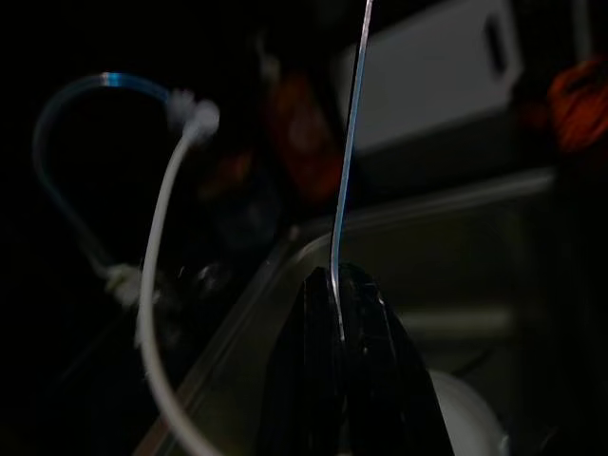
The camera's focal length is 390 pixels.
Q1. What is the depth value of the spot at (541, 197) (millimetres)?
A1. around 430 millimetres

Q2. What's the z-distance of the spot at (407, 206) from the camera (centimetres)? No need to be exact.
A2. around 53 centimetres

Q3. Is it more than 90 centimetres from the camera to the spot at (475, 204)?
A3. no

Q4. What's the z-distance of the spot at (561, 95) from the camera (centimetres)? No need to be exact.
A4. around 42 centimetres

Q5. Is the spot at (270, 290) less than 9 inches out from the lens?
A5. no

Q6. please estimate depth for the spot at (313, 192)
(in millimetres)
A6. around 626 millimetres

